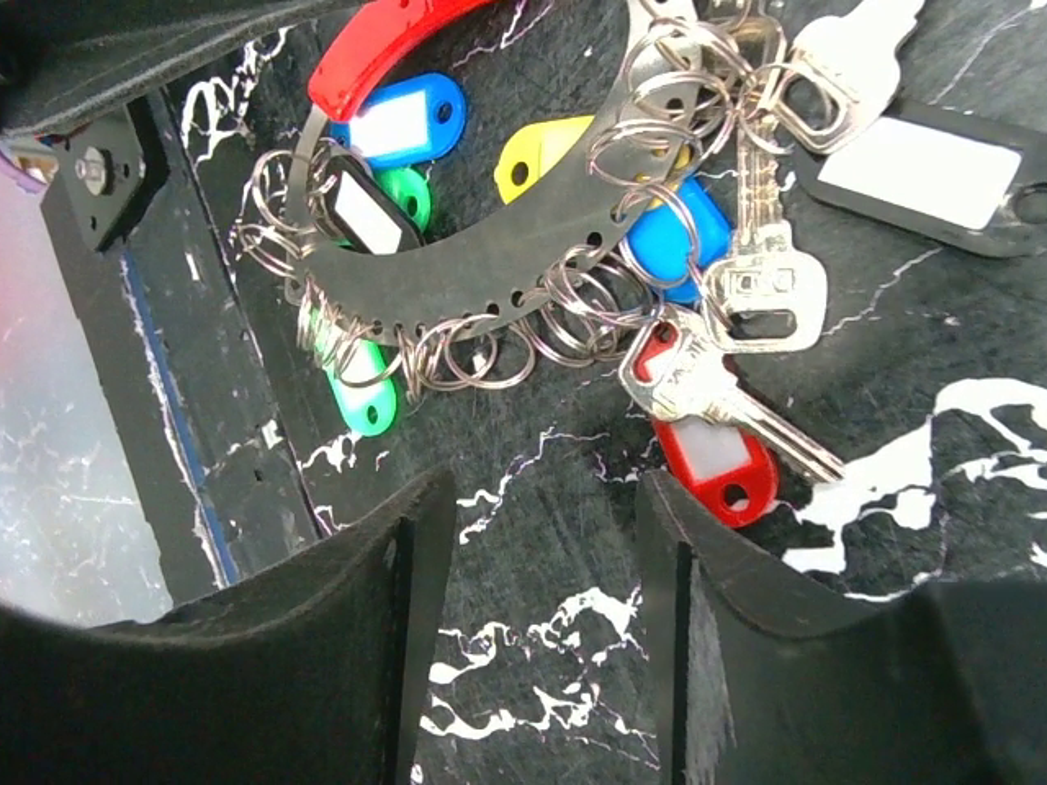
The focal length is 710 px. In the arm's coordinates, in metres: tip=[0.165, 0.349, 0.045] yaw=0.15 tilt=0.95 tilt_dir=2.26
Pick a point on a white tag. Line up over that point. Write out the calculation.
White tag: pixel (362, 213)
Spot straight below the gripper: (614, 462)
Error right in the picture ≈ -0.076 m
Error up in the picture ≈ 0.065 m
Picture right, in the arm's axes = (cos(yaw), sin(yaw)) = (cos(0.15), sin(0.15)) = (0.989, 0.149)
Picture up, in the arm's axes = (-sin(yaw), cos(yaw)) = (-0.149, 0.989)
Move = error right × picture right + error up × picture up = -0.076 × (0.989, 0.149) + 0.065 × (-0.149, 0.989) = (-0.085, 0.053) m
Goal = tip + move = (0.165, 0.349) + (-0.085, 0.053) = (0.080, 0.402) m
Distance to move = √((-0.085)² + 0.053²) = 0.100 m
Lined up to begin with (within 0.02 m)? 0.100 ≥ 0.02, so no
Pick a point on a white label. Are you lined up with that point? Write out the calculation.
White label: pixel (907, 164)
Spot straight below the gripper: (614, 462)
Error right in the picture ≈ 0.065 m
Error up in the picture ≈ 0.061 m
Picture right, in the arm's axes = (cos(yaw), sin(yaw)) = (cos(0.15), sin(0.15)) = (0.989, 0.149)
Picture up, in the arm's axes = (-sin(yaw), cos(yaw)) = (-0.149, 0.989)
Move = error right × picture right + error up × picture up = 0.065 × (0.989, 0.149) + 0.061 × (-0.149, 0.989) = (0.055, 0.070) m
Goal = tip + move = (0.165, 0.349) + (0.055, 0.070) = (0.220, 0.419) m
Distance to move = √(0.055² + 0.070²) = 0.089 m
Lined up (within 0.02 m)? 0.089 ≥ 0.02, so no
